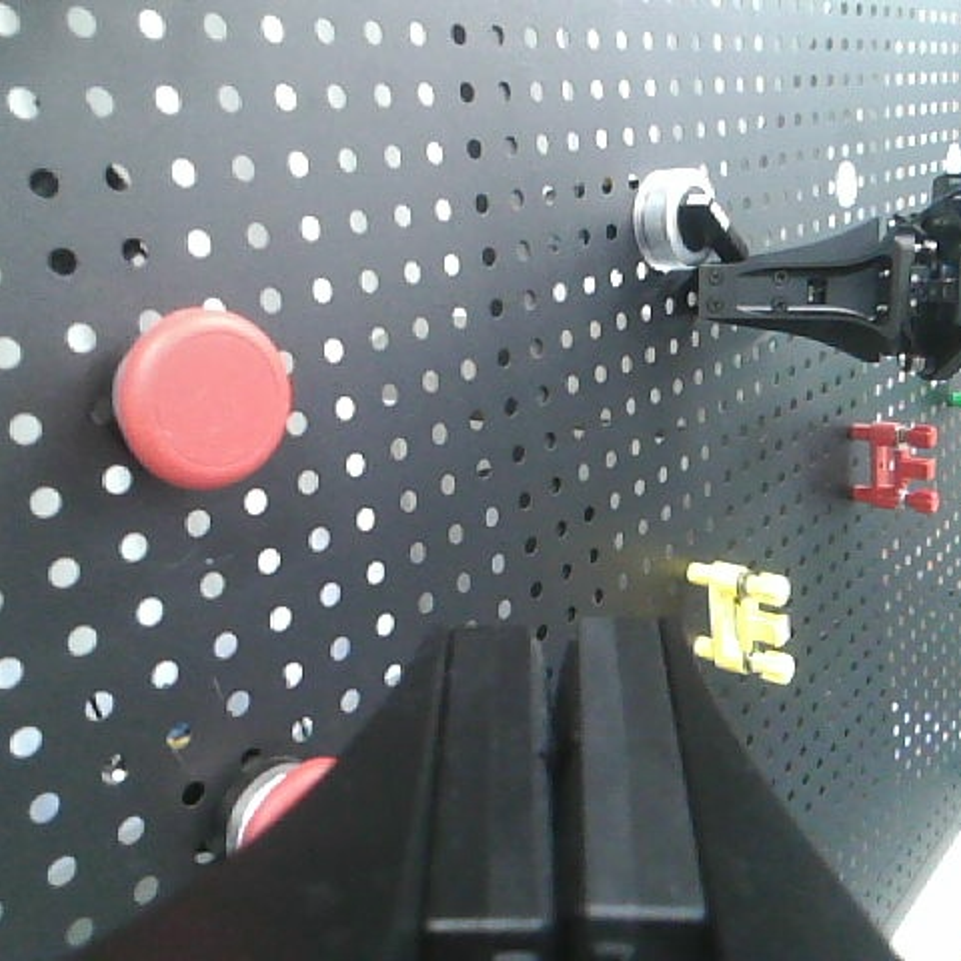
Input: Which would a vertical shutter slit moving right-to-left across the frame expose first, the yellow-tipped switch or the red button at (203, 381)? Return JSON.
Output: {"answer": "the yellow-tipped switch"}
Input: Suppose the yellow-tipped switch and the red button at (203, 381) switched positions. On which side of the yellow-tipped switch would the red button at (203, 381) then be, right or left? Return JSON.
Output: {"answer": "right"}
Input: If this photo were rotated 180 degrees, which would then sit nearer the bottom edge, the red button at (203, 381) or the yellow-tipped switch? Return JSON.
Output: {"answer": "the red button"}
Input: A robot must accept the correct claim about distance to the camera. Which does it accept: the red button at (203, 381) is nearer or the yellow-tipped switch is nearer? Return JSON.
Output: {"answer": "the red button is nearer"}
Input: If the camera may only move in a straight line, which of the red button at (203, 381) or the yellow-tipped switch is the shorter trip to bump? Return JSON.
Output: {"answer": "the red button"}
